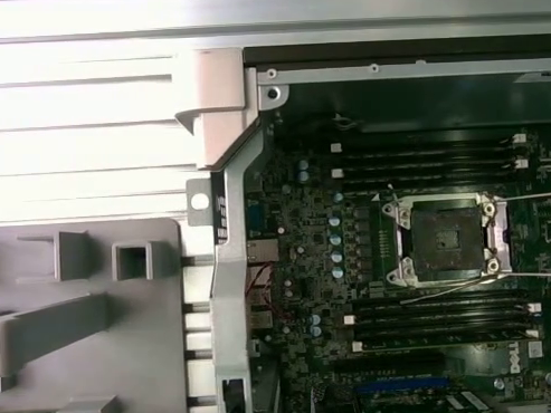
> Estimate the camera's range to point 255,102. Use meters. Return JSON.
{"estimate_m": 0.22}
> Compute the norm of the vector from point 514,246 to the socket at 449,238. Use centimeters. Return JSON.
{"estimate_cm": 6}
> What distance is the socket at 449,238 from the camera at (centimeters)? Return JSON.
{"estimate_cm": 35}
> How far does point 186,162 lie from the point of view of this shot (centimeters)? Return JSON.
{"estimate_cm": 39}
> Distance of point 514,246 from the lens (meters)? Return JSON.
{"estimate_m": 0.35}
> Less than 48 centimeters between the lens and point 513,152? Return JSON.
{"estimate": true}
